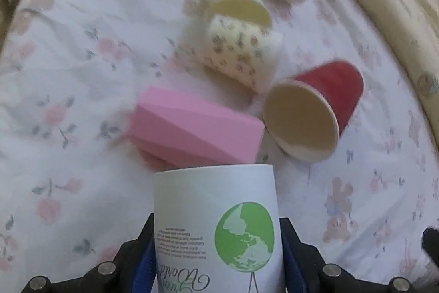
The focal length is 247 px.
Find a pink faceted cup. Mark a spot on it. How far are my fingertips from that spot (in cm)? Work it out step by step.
Where the fingertips would meet: at (218, 224), depth ~ 13.1 cm
Pink faceted cup: at (193, 133), depth ~ 17.6 cm
Ahead = object depth - fingertip depth = 17.6 - 13.1 = 4.5 cm
Right of the fingertips ~ -1.8 cm
Down from the fingertips ~ -5.4 cm
Distance = sqrt(ahead**2 + right**2 + down**2) = sqrt(4.5**2 + (-1.8)**2 + (-5.4)**2) = 7.3 cm
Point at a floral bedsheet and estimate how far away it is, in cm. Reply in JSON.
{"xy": [65, 70], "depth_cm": 19.0}
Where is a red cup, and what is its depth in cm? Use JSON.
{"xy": [313, 115], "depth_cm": 20.7}
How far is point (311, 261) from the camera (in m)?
0.086
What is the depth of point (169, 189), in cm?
9.4
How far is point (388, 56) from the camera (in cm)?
36.7
